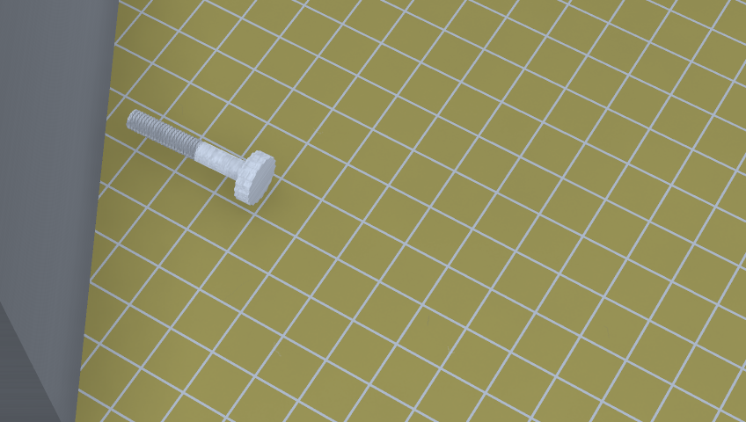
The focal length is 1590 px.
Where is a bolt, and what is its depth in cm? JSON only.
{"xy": [210, 156], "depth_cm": 57.0}
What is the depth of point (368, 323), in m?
0.551
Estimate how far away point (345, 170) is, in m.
0.581
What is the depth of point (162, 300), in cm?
55.7
